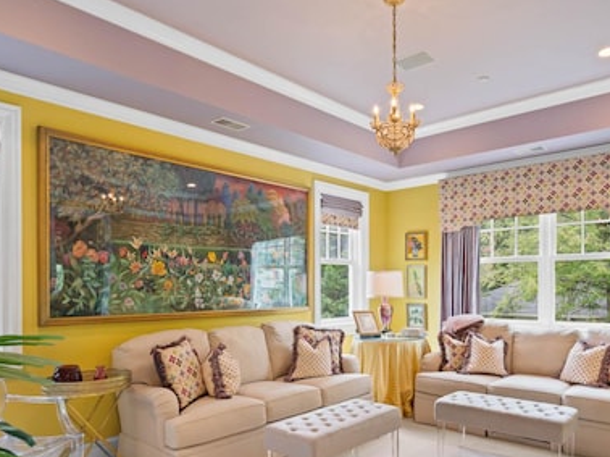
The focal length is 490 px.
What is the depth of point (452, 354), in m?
4.945
